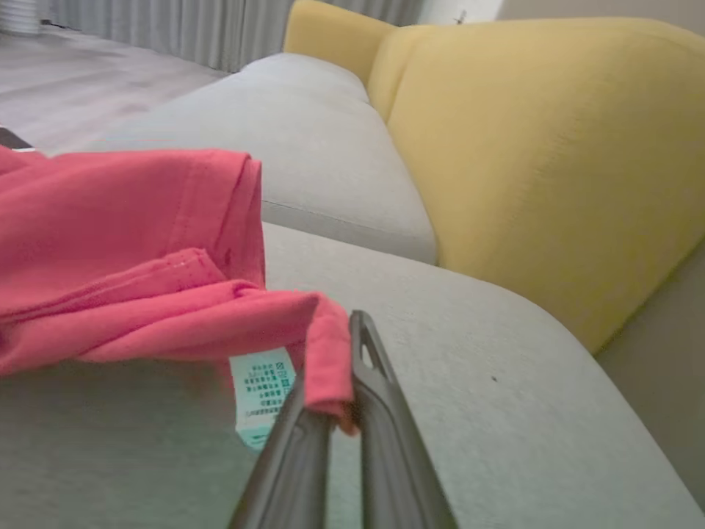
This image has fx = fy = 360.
Operator: Tell me if pixel x=485, y=340 is farther away than pixel x=218, y=48.
(A) Yes (B) No
Robot: (B) No
Operator: What depth would a depth sensor at the camera report for pixel x=475, y=93?
(A) 3036 mm (B) 682 mm (C) 1439 mm
Robot: (B) 682 mm
Operator: Pixel x=18, y=467: less than 60 mm from camera?
(A) Yes (B) No
Robot: (B) No
Operator: How far is pixel x=480, y=211 from where the picture was taken?
(A) 2356 mm (B) 555 mm (C) 899 mm (D) 1455 mm
Robot: (B) 555 mm
Operator: the camera and pixel x=210, y=44 less than 1000 mm apart?
(A) No (B) Yes
Robot: (A) No
Operator: Find the distance between pixel x=437, y=308 and the camera.
(A) 634 mm (B) 322 mm
Robot: (B) 322 mm
